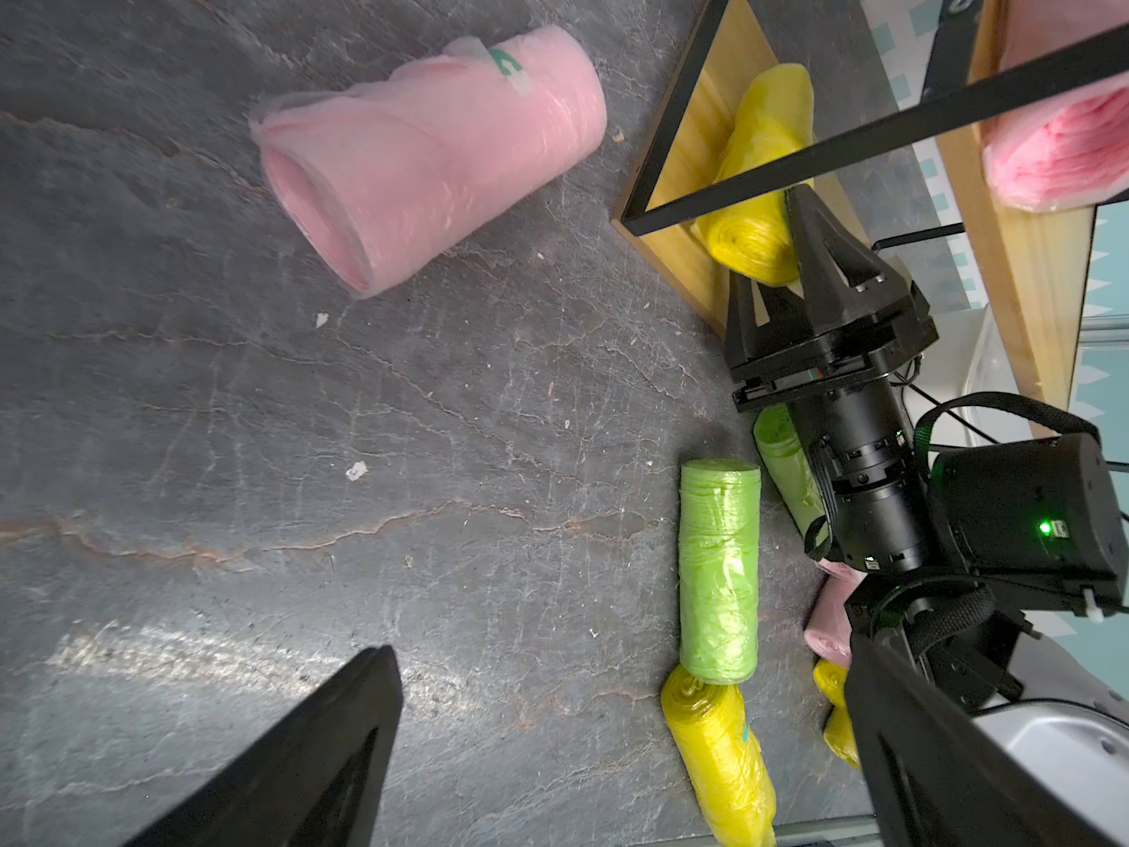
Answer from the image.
Question: In this wrist-camera image, is the pale pink roll @ [829, 622] closer to the camera than the yellow roll @ [706, 713] or farther from it?
Answer: Farther

Question: In the photo, compared with the green roll @ [720, 486], is the pale pink roll @ [829, 622] down or up?
Answer: Down

Question: depth relative to the camera, the pale pink roll @ [829, 622] vs the green roll @ [720, 486]: farther or closer?
Answer: Farther

